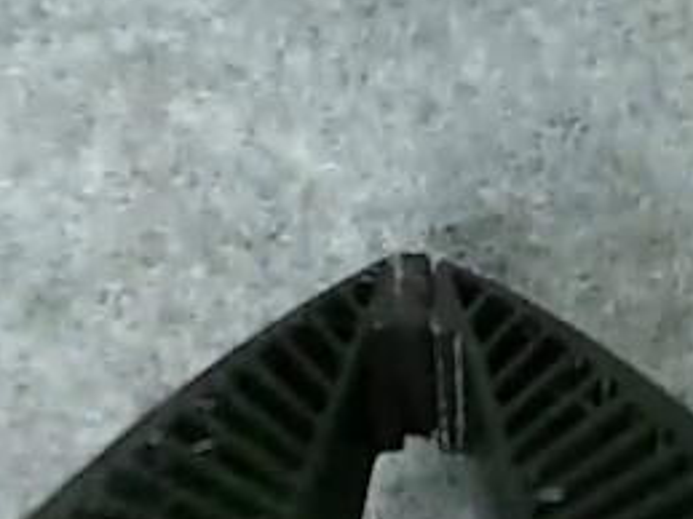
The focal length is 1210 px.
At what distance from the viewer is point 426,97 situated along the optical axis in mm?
150

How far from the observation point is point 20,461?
0.170 m

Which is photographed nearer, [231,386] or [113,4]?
[231,386]

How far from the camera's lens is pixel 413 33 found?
15.0cm

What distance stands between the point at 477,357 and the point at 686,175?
43 millimetres

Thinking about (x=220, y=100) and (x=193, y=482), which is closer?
(x=193, y=482)

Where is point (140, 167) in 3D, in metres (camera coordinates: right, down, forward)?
(-0.027, -0.012, 0.161)

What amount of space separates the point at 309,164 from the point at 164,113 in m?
0.020

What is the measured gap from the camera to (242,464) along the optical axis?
0.105 m

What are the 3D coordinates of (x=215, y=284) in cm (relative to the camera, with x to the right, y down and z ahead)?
(-1.7, 0.3, 16.0)

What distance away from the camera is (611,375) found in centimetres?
10.8

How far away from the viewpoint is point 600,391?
0.108m

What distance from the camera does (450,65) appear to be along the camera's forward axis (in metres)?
0.149

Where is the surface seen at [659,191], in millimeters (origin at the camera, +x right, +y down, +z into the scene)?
(37, -8, 143)

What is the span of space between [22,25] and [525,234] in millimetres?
72

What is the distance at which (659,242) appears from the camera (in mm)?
144

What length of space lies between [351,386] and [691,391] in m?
0.050

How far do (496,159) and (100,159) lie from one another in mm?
52

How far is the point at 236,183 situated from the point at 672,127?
56mm

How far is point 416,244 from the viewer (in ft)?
0.499
